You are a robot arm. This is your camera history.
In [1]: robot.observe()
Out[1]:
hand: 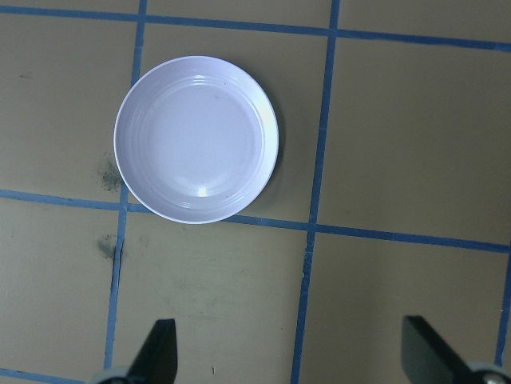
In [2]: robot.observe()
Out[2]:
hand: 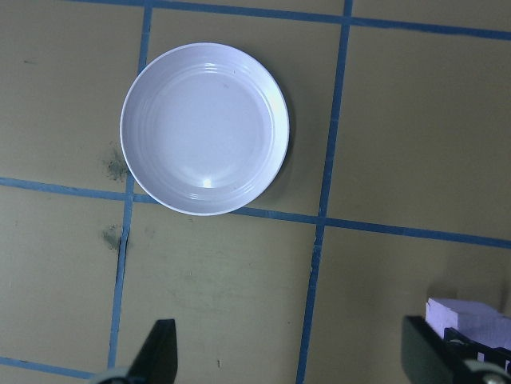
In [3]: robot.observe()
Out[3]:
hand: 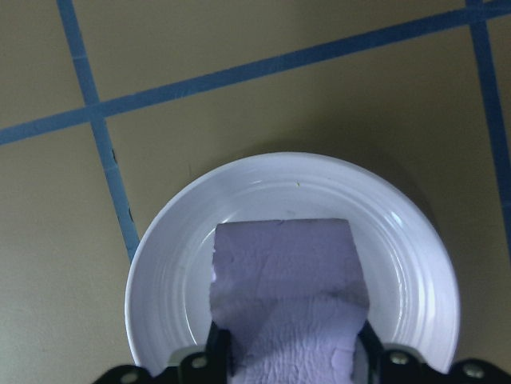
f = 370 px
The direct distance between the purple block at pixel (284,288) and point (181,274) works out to 12 cm.
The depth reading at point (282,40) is 22 cm.
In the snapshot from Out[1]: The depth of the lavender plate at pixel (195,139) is 46 cm.
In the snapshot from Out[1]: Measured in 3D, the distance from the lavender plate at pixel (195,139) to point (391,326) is 33 cm.
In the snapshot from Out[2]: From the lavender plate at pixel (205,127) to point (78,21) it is 21 cm.
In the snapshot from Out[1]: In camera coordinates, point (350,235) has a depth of 45 cm.
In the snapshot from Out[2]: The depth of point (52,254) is 47 cm.
